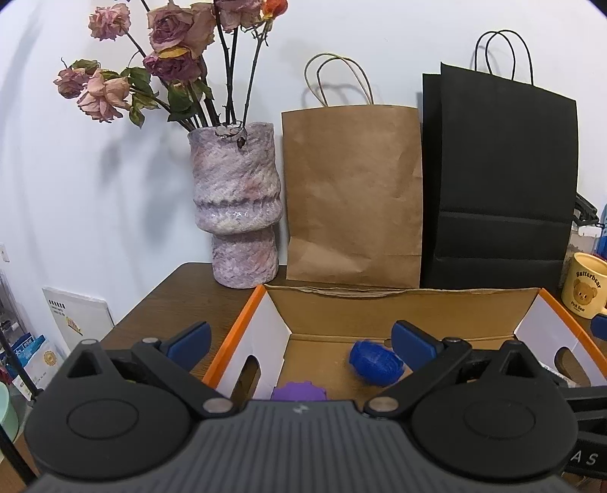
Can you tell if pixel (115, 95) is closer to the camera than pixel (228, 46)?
yes

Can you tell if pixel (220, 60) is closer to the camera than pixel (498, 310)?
no

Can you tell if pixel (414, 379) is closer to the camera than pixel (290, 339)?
yes

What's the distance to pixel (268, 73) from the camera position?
40.0 centimetres

